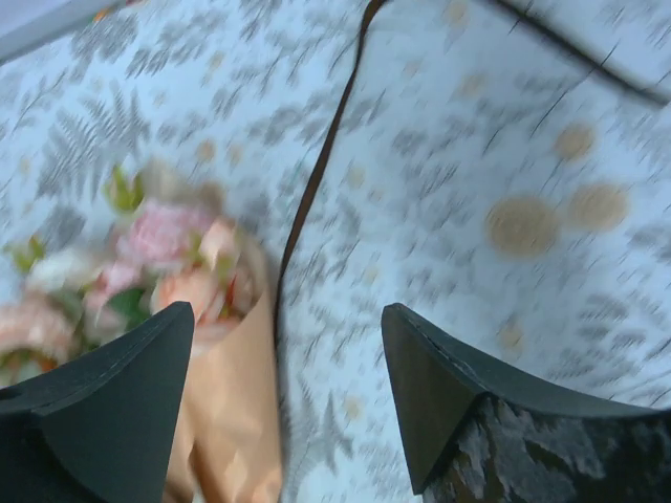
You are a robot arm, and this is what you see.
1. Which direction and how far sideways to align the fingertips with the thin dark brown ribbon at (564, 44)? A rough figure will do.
16 centimeters right
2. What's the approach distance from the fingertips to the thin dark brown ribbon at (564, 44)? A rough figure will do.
17 centimeters
